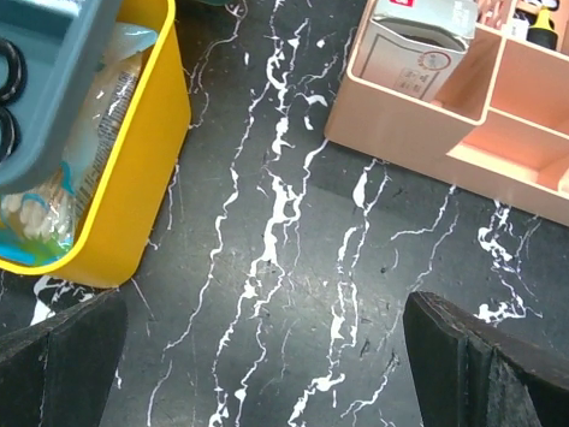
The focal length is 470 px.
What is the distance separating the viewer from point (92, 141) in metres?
0.264

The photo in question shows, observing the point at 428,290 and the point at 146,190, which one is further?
the point at 428,290

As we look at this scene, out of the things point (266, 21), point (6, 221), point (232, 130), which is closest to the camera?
point (6, 221)

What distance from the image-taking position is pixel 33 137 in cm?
18.0

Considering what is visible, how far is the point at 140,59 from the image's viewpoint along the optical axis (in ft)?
0.898

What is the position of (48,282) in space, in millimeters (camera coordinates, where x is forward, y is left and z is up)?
(318, 159, -47)

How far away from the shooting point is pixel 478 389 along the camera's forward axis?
93 mm

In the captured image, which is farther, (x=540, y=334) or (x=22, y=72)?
(x=540, y=334)

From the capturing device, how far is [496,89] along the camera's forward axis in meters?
0.327

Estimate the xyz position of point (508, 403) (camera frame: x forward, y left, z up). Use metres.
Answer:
(0.080, -0.040, -0.034)

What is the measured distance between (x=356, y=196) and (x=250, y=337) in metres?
0.127

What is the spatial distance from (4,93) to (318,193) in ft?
0.675

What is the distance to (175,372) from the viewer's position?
0.309m

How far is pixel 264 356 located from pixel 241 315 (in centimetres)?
3.2

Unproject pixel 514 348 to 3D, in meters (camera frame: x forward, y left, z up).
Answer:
(0.093, -0.047, -0.027)

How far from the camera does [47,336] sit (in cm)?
9.8

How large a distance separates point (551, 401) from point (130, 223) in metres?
0.236

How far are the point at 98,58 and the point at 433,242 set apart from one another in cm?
25.1

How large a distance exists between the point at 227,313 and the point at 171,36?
176 mm

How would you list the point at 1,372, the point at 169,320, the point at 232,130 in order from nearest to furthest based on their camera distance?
the point at 1,372 < the point at 169,320 < the point at 232,130

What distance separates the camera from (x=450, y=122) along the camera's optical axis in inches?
11.02

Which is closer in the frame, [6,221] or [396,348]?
[6,221]

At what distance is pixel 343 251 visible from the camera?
0.338 metres
